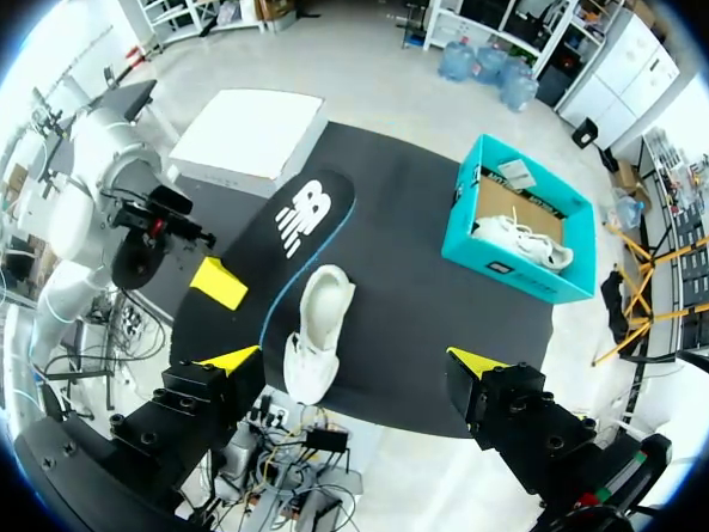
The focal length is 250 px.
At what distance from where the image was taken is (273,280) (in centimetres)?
17.6

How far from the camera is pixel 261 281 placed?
176 mm

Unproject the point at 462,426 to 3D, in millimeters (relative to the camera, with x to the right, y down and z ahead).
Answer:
(260, 391, 485)

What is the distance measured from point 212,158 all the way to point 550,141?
2.691 metres

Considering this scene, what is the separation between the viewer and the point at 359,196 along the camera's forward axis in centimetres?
60.5

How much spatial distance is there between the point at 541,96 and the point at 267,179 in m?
3.086

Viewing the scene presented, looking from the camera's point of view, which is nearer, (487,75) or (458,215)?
(458,215)

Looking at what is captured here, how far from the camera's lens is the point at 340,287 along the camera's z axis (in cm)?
47.8

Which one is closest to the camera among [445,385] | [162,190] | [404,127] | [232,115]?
[162,190]

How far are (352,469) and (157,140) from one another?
9.603 feet

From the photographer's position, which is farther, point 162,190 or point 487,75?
point 487,75

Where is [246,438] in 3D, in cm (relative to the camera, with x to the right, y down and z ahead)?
(-50.1, 80.3, 90.1)

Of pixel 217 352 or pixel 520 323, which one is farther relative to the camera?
pixel 520 323

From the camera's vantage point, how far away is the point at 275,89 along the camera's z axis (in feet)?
5.533

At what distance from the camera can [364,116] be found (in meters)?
1.610

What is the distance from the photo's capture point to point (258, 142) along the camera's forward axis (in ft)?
1.730

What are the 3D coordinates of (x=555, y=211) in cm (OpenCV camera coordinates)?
(61.7, -16.7, 58.4)

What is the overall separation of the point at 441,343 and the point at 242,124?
73.4 cm

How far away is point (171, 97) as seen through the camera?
1.743 metres

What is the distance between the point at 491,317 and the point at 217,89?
8.962ft

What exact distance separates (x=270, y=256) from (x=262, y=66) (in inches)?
104.57

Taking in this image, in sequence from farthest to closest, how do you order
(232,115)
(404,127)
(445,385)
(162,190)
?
(404,127), (232,115), (445,385), (162,190)

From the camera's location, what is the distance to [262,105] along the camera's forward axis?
0.560 m
